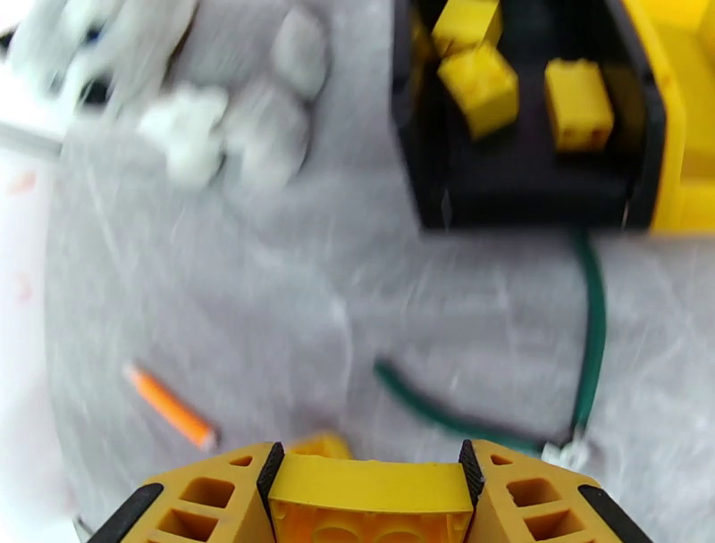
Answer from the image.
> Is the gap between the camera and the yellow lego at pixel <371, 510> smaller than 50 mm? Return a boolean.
false
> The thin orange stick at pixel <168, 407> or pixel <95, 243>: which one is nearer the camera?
the thin orange stick at pixel <168, 407>
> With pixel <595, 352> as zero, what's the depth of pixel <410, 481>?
approximately -91 mm
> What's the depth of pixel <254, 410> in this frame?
approximately 251 mm
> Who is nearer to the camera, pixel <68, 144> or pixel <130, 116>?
pixel <130, 116>
